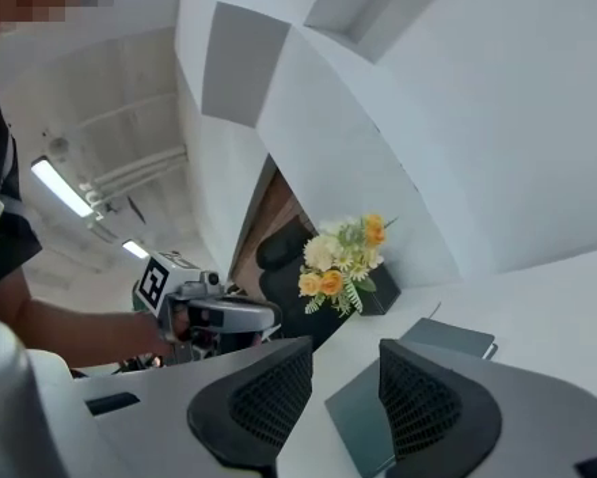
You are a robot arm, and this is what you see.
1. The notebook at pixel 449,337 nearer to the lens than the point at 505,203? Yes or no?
yes
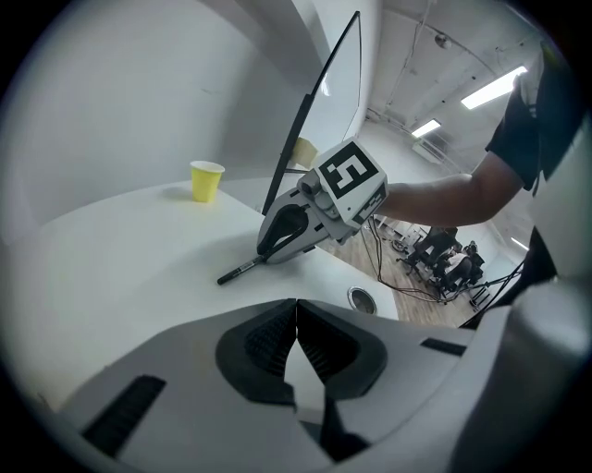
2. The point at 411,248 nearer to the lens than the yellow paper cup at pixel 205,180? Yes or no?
no
